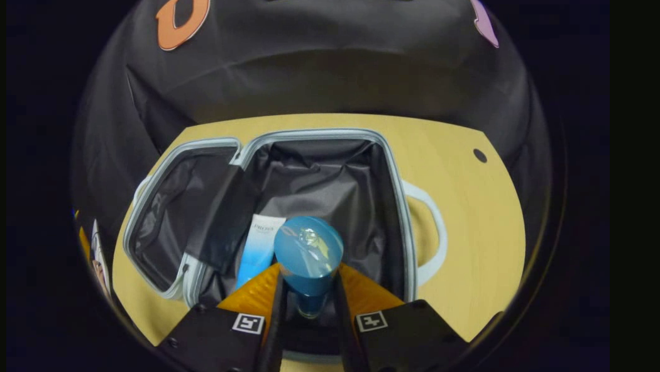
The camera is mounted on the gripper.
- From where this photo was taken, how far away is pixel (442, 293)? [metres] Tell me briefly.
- Somewhere near 0.230 m.
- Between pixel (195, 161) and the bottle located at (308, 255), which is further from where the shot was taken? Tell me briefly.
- Farther: pixel (195, 161)
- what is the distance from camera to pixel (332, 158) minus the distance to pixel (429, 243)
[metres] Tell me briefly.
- Approximately 0.059 m.
